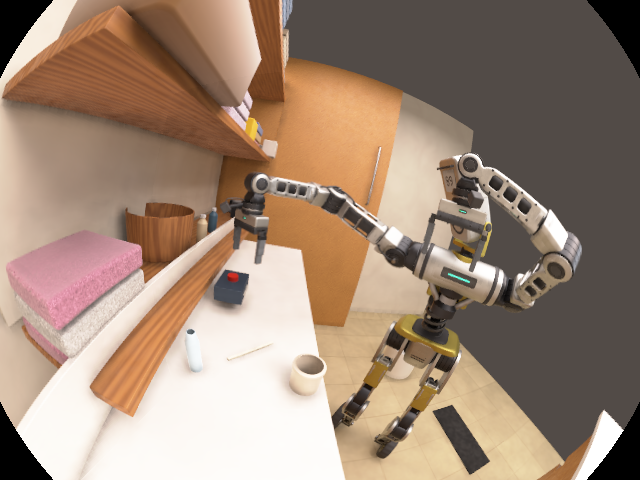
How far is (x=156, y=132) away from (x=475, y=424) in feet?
8.747

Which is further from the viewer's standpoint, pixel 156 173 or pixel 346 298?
pixel 346 298

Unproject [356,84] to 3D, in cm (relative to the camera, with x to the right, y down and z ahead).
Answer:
(31.9, -136.1, 153.4)

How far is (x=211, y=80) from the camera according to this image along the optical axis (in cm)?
25.6

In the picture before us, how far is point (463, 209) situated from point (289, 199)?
1.493m

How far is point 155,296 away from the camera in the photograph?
15.91 inches

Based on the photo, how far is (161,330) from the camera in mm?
338

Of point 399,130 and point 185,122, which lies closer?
point 185,122

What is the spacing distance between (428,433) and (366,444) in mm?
481

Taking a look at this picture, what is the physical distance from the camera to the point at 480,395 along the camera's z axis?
122.9 centimetres

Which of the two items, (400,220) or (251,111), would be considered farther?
(400,220)

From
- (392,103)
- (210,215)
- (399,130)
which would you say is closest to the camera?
(210,215)

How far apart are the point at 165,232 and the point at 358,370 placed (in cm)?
169.9

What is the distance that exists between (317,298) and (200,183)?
143.7cm

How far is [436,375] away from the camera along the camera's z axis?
154.2 cm

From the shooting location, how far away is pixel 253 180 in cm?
53.8

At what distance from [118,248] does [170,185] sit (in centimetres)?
70.6

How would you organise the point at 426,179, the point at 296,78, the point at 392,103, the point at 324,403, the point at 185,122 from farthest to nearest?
the point at 426,179 > the point at 392,103 > the point at 296,78 > the point at 185,122 > the point at 324,403

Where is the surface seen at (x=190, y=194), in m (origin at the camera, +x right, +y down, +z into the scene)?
(-0.771, -0.271, 1.109)

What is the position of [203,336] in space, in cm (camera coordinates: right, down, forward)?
(-30.8, 25.5, 47.5)

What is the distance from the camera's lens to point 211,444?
8.46 inches

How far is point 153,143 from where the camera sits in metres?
0.616

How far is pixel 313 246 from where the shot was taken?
1878 millimetres
